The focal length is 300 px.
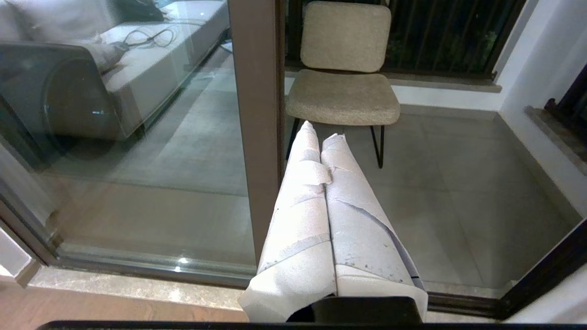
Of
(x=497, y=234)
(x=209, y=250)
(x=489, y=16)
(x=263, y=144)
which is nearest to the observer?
(x=263, y=144)

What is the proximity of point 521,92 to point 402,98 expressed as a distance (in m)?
0.799

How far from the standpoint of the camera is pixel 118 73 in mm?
564

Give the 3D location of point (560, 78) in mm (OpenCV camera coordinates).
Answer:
(1584, -546, 1749)

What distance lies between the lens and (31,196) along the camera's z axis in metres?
0.902

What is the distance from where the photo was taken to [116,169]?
76.8 cm

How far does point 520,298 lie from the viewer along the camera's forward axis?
3.401ft

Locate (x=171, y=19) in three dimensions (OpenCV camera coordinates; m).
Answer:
(-0.199, -0.243, 0.474)

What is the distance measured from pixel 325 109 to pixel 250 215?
0.972 metres

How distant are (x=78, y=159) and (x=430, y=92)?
2315mm

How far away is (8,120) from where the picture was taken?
689 millimetres

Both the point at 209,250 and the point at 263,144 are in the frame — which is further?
the point at 209,250

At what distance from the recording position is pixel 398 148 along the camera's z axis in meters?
1.943

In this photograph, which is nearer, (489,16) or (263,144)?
(263,144)

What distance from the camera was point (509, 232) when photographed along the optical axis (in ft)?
4.865

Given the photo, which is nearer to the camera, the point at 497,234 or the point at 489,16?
the point at 497,234

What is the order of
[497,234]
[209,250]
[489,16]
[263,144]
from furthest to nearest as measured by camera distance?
[489,16] → [497,234] → [209,250] → [263,144]

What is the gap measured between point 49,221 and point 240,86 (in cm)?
92.7

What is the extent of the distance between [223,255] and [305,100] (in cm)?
100.9

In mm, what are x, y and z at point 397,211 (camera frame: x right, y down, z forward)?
(546, 219, 1575)

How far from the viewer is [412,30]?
2.156 m

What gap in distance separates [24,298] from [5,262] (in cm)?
15.1

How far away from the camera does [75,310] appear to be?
3.511ft
